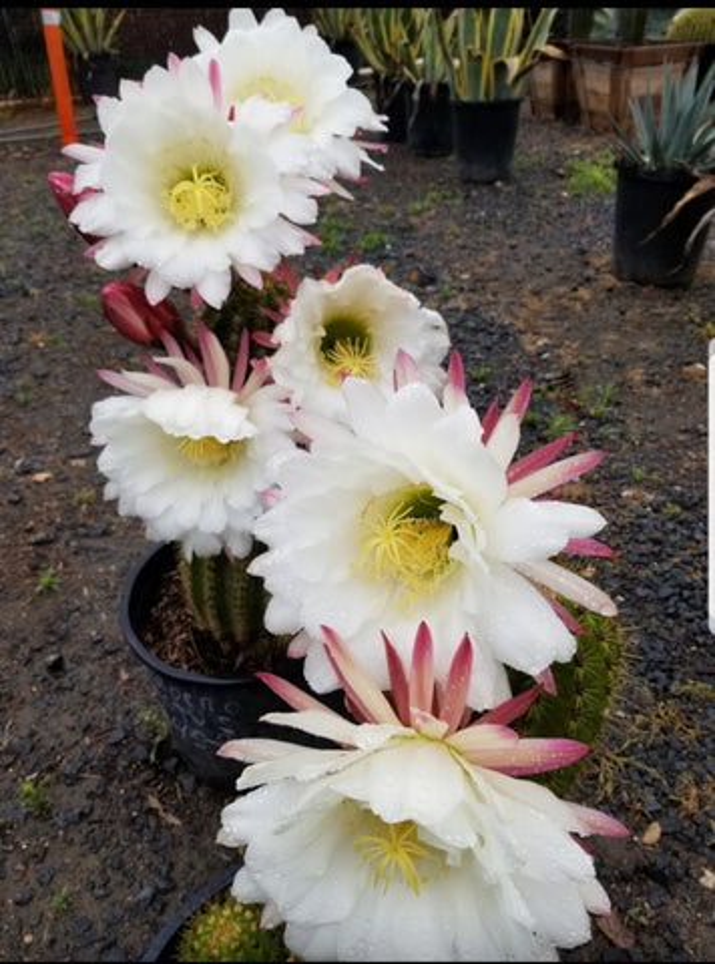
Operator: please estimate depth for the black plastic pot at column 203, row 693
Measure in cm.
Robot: I'd estimate 158.3 centimeters.
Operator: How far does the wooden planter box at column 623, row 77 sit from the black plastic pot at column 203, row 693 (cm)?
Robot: 337.2 centimeters or so.
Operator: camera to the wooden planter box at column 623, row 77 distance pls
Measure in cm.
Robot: It's roughly 436.3 centimeters from the lens.
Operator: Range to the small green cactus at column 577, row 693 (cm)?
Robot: Close to 129.4 centimeters.
